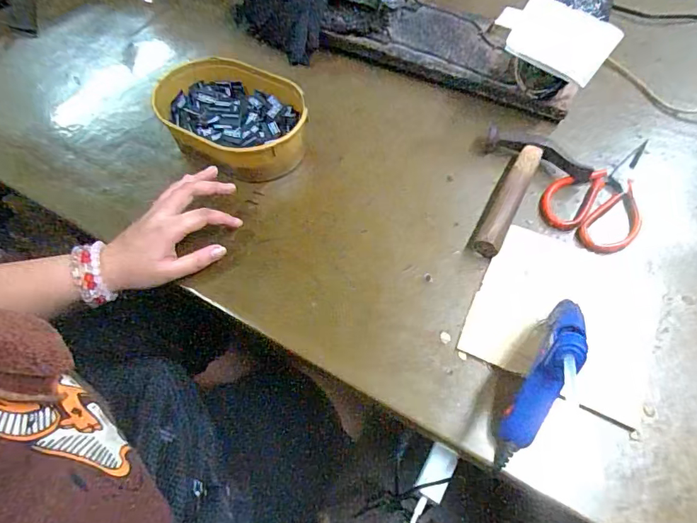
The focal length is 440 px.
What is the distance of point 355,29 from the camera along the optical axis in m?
0.62

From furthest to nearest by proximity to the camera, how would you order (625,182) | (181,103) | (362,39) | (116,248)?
(362,39)
(181,103)
(625,182)
(116,248)

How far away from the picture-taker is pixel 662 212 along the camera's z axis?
1.556ft

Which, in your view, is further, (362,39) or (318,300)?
(362,39)

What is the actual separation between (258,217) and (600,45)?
1.341ft

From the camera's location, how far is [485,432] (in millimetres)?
366

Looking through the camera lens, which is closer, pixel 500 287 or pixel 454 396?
pixel 454 396

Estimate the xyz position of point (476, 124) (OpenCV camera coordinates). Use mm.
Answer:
(163, -174, 556)

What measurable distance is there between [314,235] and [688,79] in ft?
1.78

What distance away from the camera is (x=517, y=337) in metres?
0.41

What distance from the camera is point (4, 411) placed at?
270mm

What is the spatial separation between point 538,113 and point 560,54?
3.42 inches

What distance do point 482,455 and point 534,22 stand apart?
450mm

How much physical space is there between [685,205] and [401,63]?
38.3 centimetres

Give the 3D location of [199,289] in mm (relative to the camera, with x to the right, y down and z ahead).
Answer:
(-153, 29, 450)

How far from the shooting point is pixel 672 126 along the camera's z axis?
0.54m

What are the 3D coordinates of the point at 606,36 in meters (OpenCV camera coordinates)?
(0.270, -0.235, 0.458)

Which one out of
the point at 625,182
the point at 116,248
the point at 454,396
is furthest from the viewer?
the point at 625,182

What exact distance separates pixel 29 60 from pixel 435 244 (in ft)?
2.15

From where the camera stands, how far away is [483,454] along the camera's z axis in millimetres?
359

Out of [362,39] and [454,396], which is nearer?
[454,396]

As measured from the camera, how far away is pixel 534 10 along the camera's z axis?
484 mm

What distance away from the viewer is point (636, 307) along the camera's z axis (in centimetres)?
42.3
